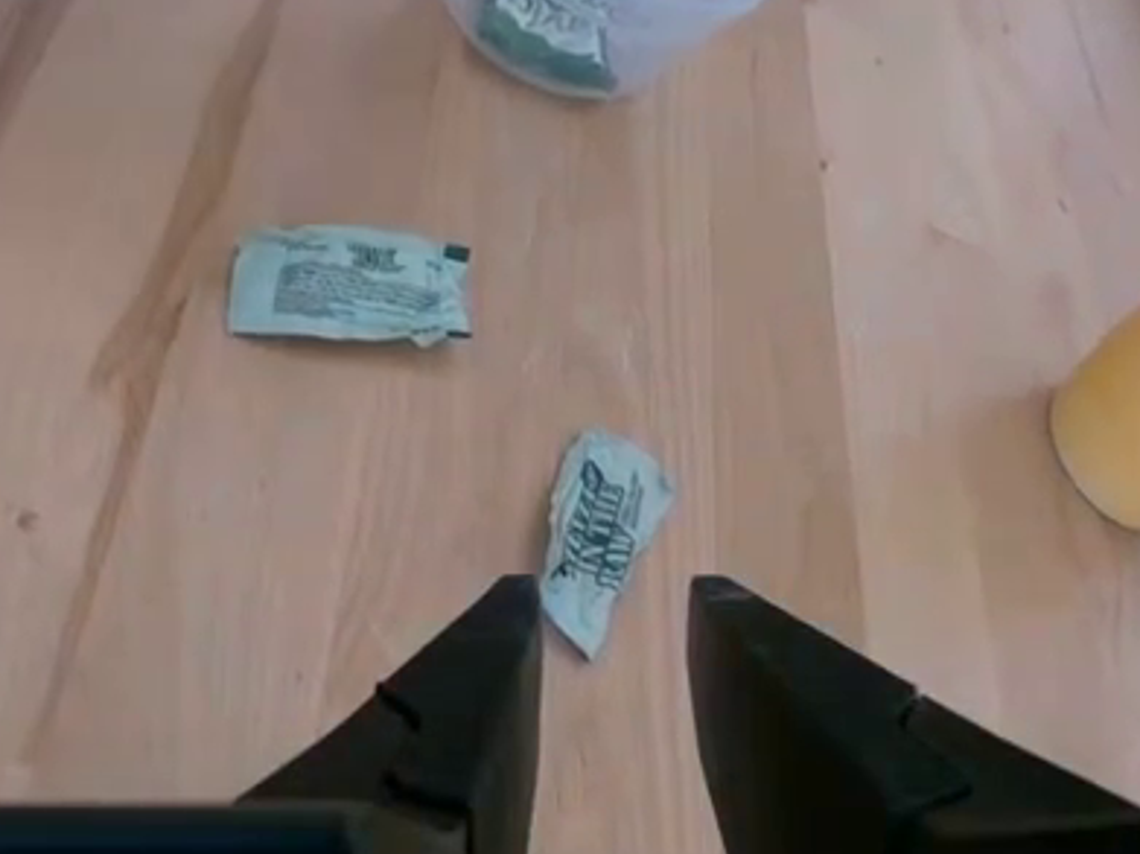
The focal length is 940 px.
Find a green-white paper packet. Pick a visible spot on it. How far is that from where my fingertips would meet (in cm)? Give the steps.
Where the fingertips would meet: pixel (613, 613), depth: about 10.9 cm
Green-white paper packet: pixel (333, 284), depth: about 22.0 cm
Forward = object depth - fingertip depth = 22.0 - 10.9 = 11.1 cm
Right of the fingertips: about -5.5 cm
Down from the fingertips: about -5.8 cm
Distance = sqrt(forward^2 + right^2 + down^2) = sqrt(11.1^2 + (-5.5)^2 + (-5.8)^2) = 13.7 cm
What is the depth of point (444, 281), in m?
0.233
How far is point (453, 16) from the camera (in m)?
0.285
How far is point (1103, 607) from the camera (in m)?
0.298
